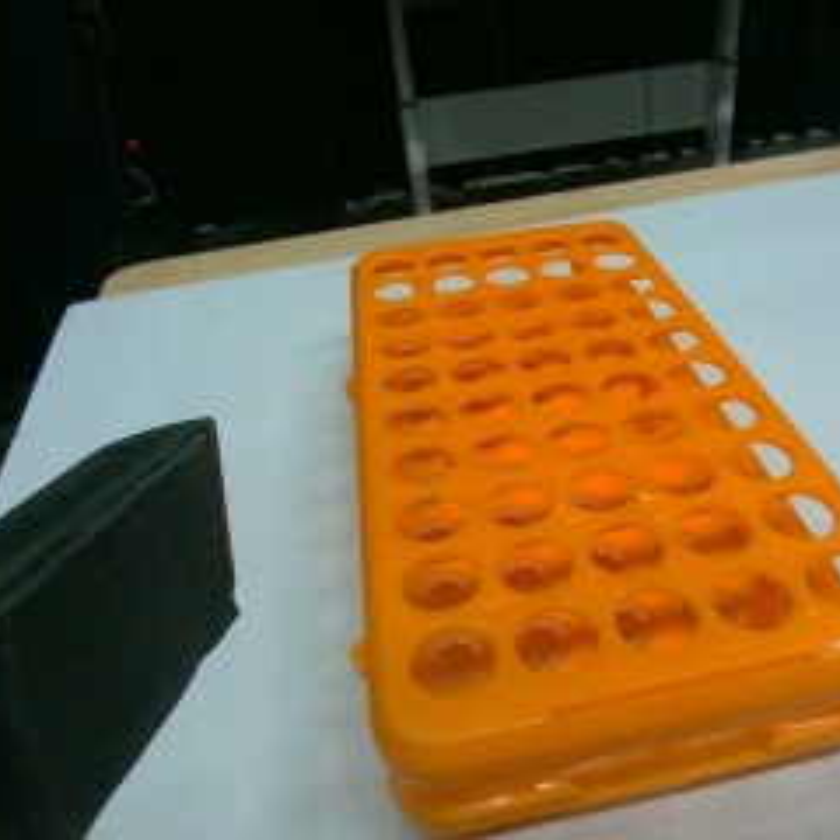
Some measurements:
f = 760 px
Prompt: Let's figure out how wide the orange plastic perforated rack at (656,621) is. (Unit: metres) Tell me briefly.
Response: Approximately 0.123 metres.

